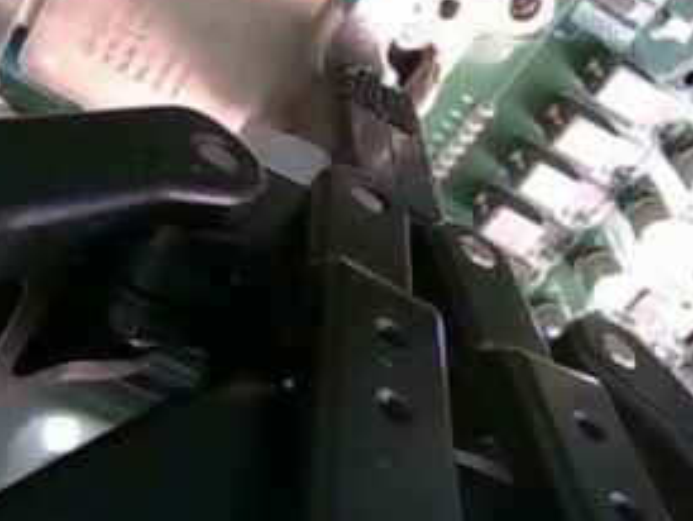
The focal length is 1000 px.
Operator: How far back from the lens is pixel (67, 254)?
Robot: approx. 10 centimeters
Operator: camera to pixel (517, 474) distance pls
Robot: approx. 9 centimeters
Operator: hey which is further back, pixel (360, 6) or pixel (284, 256)
Robot: pixel (360, 6)
Operator: Work out how far pixel (360, 6) is from pixel (357, 507).
Robot: approx. 10 centimeters
